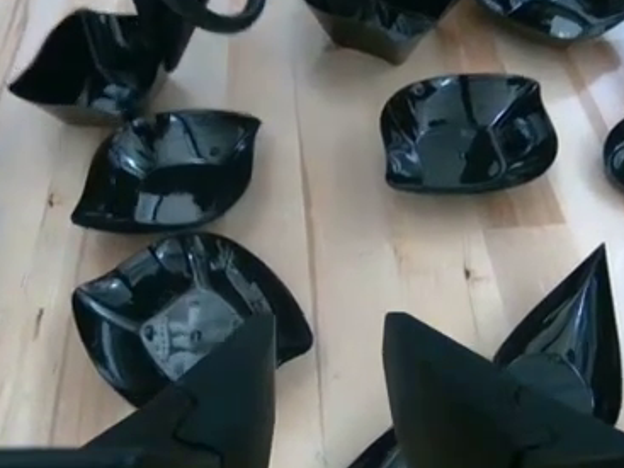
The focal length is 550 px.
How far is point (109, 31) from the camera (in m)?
0.334
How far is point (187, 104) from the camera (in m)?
0.354
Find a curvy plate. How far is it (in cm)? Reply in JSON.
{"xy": [187, 313], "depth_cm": 24.9}
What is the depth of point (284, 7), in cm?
40.1
